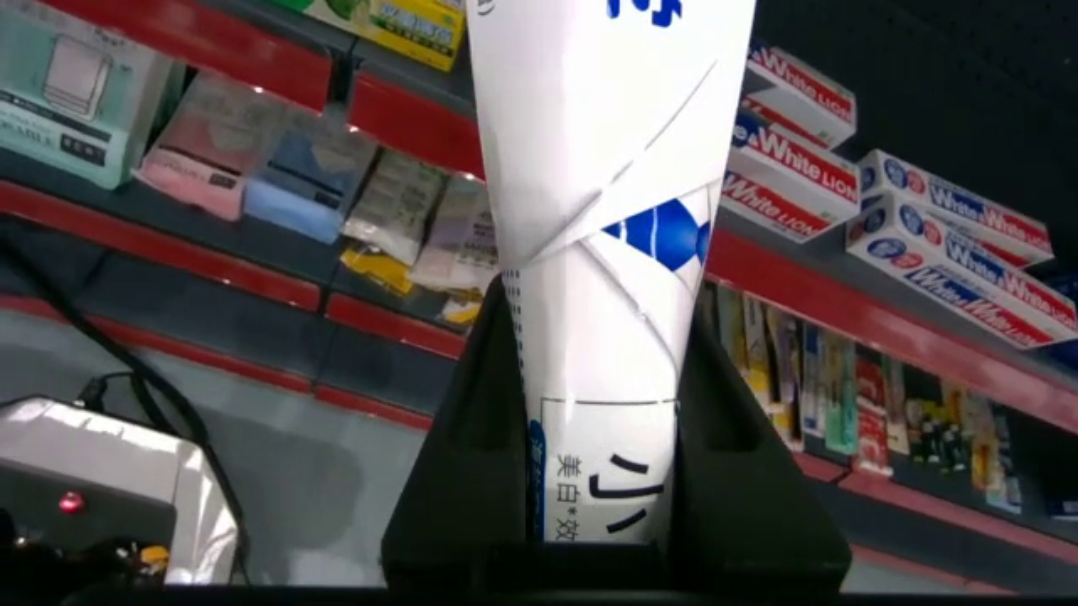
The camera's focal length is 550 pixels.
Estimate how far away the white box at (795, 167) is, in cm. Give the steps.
Physical span ≈ 4.4 cm
Edge pixels: (780, 198), (809, 141)
Span in pixels = √((809 − 780)² + (198 − 141)²) = 64 px
Distance from the camera = focal length × physical span / span in pixels = 550 × 4.4 / 64 = 37.8 cm
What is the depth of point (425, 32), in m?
0.325
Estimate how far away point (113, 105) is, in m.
0.614
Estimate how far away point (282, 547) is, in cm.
103.2
